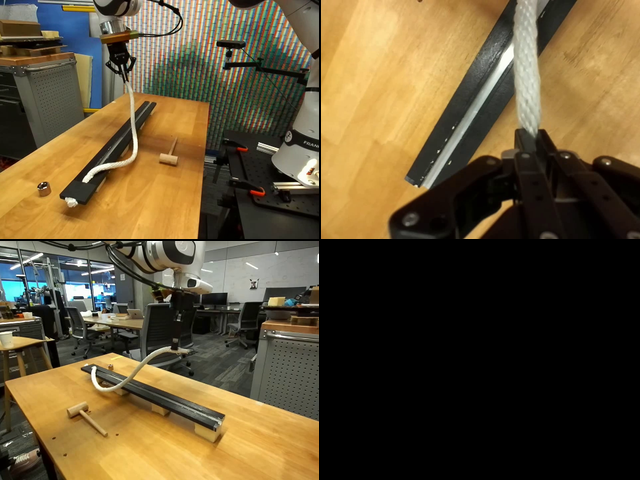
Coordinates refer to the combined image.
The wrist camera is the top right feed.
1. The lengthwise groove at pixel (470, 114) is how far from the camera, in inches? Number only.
13.2
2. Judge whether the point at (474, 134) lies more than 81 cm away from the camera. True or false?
False
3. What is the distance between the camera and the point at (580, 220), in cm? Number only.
8.5
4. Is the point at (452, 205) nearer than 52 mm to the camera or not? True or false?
False
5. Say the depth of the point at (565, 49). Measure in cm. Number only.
34.2
